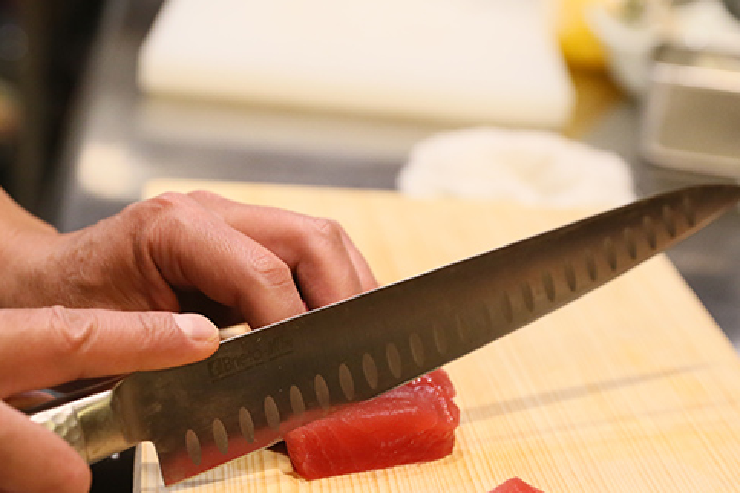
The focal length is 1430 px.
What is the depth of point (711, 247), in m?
0.787
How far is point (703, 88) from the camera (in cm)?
82.5
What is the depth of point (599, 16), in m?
0.923
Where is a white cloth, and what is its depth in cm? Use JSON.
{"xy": [517, 167], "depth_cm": 80.8}
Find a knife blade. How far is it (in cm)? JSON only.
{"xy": [368, 337], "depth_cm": 54.8}
